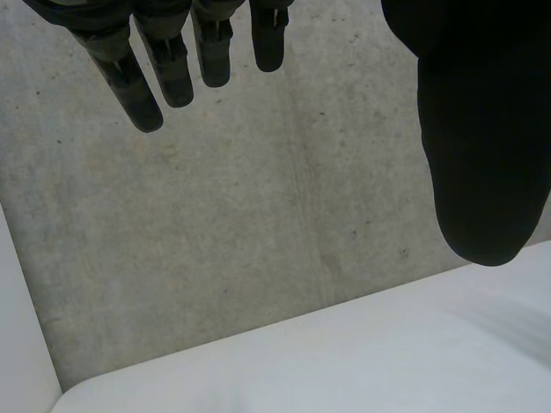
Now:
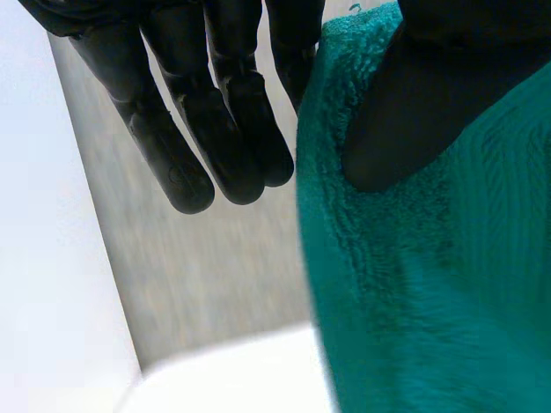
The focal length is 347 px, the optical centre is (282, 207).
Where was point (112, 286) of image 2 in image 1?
[29, 310]
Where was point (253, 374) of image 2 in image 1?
[166, 389]
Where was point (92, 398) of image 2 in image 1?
out of view
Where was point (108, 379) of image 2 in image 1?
[21, 403]
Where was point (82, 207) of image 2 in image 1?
out of view
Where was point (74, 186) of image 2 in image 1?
out of view
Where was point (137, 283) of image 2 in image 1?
[57, 305]
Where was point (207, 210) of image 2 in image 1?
hidden
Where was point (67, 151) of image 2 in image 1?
out of view
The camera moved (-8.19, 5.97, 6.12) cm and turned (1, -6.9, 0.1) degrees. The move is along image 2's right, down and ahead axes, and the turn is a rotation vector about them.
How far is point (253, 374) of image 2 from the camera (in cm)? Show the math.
Match in image 1: (166, 389)
Lens distortion: small
With the camera's turn undone = (166, 389) rotated by (-1, 6.9, -0.1) degrees = (210, 391)
Shift in x = 210 - 253 = -43 px
Pixels from centre = 210 - 282 = -72 px
Depth = (focal length · move right - pixels from centre · move ahead) / shift = (347 · (-8.19) - (-72) · 6.12) / (-43) = (-2841.93 - (-440.64)) / (-43) = -2401.29 / (-43) = 55.8 cm
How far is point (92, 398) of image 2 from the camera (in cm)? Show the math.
Match in image 1: out of view, so can't triangulate
Estimated depth ≈ 49.8 cm
